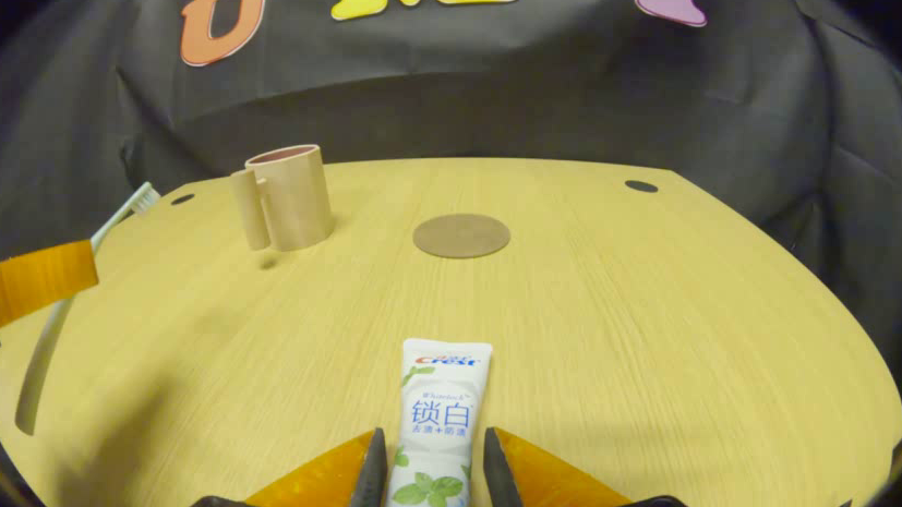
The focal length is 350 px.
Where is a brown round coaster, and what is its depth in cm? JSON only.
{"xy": [465, 236], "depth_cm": 33.7}
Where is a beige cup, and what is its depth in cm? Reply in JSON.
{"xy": [280, 183], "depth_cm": 28.8}
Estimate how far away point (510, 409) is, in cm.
17.1
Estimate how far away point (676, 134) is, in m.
0.477
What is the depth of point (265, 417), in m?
0.169
